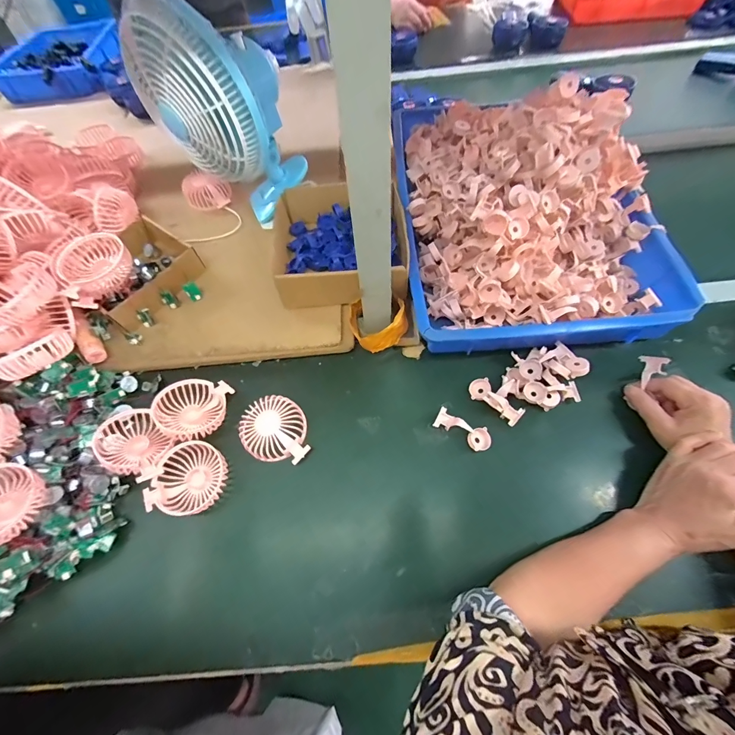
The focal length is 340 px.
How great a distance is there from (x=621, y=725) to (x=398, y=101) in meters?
1.004

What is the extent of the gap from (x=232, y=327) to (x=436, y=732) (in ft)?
1.648

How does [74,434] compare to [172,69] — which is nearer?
[172,69]

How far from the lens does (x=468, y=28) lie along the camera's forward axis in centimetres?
116.3

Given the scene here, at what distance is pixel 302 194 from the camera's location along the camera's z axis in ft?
1.929

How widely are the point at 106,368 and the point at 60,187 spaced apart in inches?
13.40

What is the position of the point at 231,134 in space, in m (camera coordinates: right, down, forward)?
(-0.175, -0.299, 0.437)

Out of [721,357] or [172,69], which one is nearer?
[172,69]

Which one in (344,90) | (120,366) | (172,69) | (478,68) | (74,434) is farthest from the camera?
(478,68)

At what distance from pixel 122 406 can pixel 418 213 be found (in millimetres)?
534

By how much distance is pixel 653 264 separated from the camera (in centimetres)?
49.4

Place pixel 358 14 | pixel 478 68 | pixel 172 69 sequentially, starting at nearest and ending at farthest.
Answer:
pixel 358 14, pixel 172 69, pixel 478 68

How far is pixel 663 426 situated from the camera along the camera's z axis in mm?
418

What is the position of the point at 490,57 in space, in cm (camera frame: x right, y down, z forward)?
(35.0, -88.0, 96.8)

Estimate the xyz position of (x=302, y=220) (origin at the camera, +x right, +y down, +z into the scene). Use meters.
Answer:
(-0.117, -0.264, 0.612)

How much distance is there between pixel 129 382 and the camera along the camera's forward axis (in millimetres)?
510

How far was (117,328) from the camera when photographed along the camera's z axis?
20.58 inches

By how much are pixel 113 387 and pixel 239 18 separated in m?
1.243

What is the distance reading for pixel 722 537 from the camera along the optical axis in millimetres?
337

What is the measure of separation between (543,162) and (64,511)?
75.8cm

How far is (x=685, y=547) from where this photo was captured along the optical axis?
34.6cm

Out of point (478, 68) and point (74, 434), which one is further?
point (478, 68)

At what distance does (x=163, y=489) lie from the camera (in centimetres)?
44.0
